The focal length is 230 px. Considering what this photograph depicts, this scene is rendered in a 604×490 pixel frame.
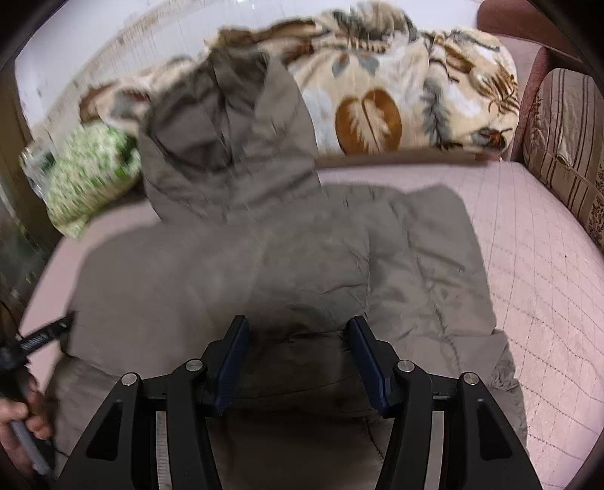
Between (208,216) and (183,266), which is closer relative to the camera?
(183,266)

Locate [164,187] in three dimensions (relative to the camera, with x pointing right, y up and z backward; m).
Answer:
(-0.207, 0.112, -0.305)

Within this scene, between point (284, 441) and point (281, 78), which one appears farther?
point (281, 78)

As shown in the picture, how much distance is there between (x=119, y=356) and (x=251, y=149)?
0.273m

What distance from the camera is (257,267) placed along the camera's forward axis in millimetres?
161

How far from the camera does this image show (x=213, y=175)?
351mm

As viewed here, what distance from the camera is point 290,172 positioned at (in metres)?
0.273

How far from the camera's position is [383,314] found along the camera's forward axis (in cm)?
13.5

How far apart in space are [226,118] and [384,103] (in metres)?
0.250

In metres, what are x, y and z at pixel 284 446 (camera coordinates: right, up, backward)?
(-0.008, -0.115, -0.108)

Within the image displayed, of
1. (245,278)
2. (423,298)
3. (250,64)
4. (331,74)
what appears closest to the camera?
(423,298)

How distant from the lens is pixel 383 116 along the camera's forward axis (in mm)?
296

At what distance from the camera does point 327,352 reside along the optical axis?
4.79 inches

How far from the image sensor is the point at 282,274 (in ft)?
0.496

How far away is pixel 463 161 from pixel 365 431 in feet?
1.484

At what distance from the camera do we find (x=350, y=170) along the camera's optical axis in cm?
36.4

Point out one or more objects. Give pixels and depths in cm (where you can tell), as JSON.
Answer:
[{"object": "pink quilted bed", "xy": [529, 264]}, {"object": "grey jacket", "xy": [264, 264], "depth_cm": 16.1}]

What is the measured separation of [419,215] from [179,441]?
0.210m
